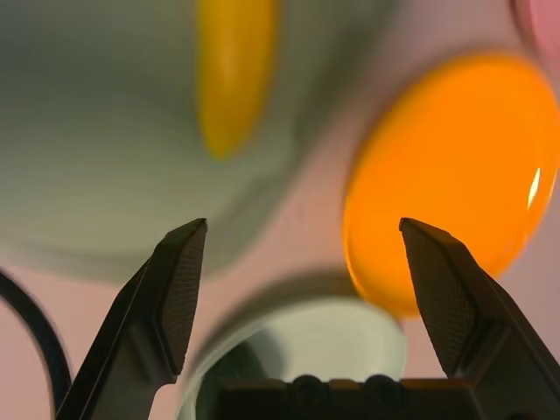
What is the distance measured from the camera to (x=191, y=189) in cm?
20.1

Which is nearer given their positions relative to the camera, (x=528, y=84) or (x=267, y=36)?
(x=267, y=36)

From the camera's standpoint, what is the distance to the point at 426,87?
0.720 feet

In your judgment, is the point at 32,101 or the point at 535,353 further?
the point at 32,101

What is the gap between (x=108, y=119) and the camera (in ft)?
0.577

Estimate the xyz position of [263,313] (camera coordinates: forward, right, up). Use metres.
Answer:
(0.249, -0.008, -0.075)

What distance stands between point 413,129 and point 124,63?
0.584 feet

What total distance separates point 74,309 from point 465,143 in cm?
28.3

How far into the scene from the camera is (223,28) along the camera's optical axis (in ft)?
0.510

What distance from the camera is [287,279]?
24.7 centimetres

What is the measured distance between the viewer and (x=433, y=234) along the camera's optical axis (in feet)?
0.356

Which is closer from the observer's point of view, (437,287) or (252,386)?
(252,386)

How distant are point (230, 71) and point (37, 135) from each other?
101 mm

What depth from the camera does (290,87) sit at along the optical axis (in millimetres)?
194

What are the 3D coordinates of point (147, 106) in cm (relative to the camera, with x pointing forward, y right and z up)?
(17.9, -6.7, 5.4)

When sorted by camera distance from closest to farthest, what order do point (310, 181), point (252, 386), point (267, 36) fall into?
point (252, 386)
point (267, 36)
point (310, 181)

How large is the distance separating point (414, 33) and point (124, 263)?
0.223 meters

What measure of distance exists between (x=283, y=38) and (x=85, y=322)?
20.7cm

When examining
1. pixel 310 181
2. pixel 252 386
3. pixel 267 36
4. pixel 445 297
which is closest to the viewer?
pixel 252 386

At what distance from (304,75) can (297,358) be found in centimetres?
20.8

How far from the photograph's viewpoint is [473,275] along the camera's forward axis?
0.088m

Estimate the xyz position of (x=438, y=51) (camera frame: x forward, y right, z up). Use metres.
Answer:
(0.215, 0.103, 0.100)

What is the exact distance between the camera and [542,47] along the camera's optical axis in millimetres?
227
